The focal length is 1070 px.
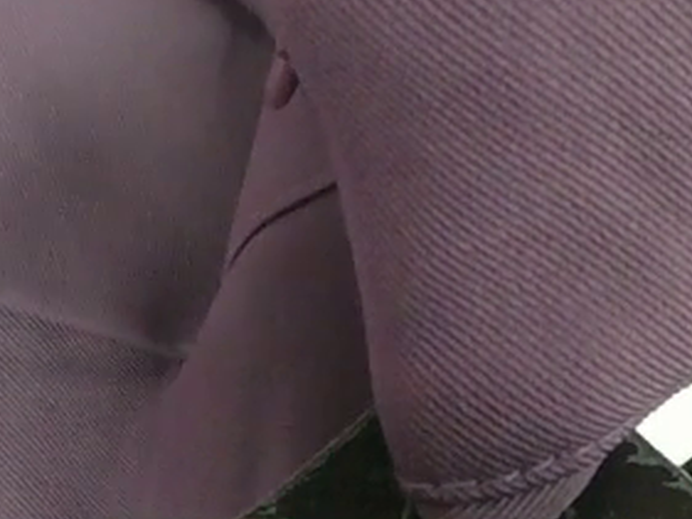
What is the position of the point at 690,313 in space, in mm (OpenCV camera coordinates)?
(28, 4, 84)

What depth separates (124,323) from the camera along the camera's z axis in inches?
6.57

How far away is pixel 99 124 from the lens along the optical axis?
16.4 cm

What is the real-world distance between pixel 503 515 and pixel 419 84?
0.035m

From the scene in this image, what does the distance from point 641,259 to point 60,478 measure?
0.110 m

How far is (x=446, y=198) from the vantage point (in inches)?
3.14

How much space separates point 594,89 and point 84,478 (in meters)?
0.115

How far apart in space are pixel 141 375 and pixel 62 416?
0.041 feet

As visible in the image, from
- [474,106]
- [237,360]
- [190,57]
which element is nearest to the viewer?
[474,106]

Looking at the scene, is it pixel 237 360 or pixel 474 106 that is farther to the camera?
pixel 237 360

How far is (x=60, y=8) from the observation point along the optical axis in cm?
16.0

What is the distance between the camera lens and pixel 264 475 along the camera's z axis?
0.135m

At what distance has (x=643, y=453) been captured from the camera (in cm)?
9.2

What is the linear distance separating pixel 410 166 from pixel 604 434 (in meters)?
0.028

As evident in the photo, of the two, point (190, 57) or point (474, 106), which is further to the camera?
point (190, 57)

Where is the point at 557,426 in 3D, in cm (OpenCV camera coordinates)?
(1.7, 1.4, 8.6)

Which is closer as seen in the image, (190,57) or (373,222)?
(373,222)

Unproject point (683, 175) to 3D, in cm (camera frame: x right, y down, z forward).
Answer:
(2.6, -0.6, 7.9)

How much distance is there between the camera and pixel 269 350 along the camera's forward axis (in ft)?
0.452

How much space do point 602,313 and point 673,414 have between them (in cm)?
14.5

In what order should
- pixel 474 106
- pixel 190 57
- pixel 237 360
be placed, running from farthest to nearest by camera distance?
1. pixel 190 57
2. pixel 237 360
3. pixel 474 106

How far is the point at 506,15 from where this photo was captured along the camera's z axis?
75mm

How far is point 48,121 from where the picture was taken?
0.162 meters
